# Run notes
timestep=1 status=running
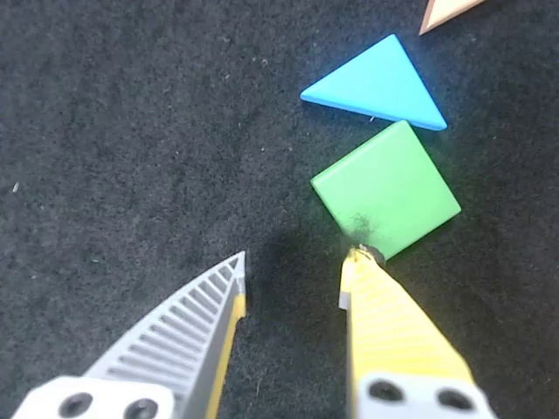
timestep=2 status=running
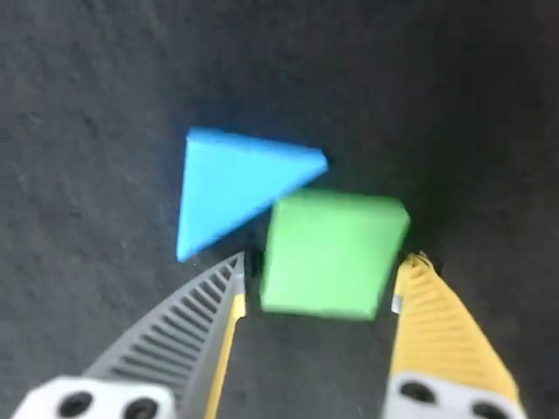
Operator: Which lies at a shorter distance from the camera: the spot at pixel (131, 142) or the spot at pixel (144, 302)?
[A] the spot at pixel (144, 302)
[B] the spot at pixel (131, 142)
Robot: B
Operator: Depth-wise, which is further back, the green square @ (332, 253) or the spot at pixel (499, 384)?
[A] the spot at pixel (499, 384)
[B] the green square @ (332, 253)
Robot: B
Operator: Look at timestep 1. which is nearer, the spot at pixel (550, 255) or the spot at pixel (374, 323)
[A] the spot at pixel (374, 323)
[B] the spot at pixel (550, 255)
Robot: A
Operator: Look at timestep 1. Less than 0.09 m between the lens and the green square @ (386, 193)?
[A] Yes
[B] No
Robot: B
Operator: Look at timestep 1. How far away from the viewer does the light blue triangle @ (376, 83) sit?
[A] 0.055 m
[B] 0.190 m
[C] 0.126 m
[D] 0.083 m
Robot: C
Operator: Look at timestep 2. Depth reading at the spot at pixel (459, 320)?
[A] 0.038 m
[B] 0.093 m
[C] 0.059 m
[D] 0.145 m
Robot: B
